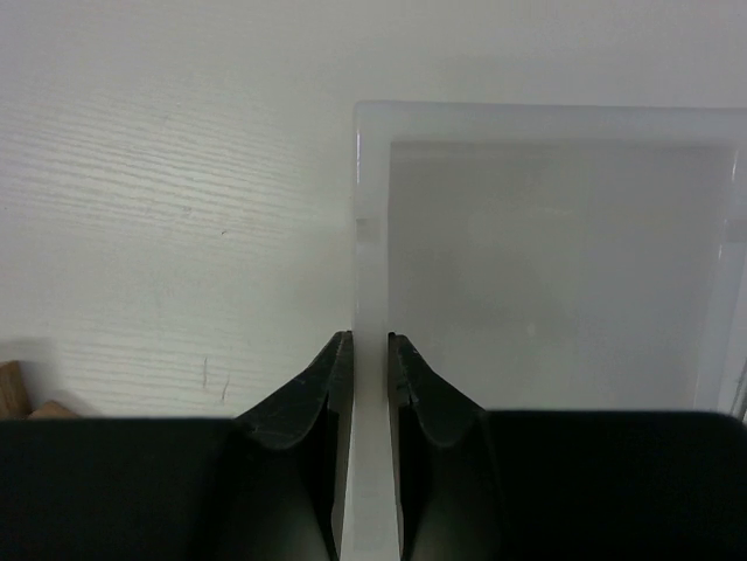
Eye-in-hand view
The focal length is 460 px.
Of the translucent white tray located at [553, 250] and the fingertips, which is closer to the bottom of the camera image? The fingertips
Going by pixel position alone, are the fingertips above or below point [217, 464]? Above
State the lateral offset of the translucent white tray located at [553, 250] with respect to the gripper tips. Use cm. Right by 8.7 centimeters
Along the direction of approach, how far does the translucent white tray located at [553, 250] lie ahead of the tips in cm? 7.2 centimeters
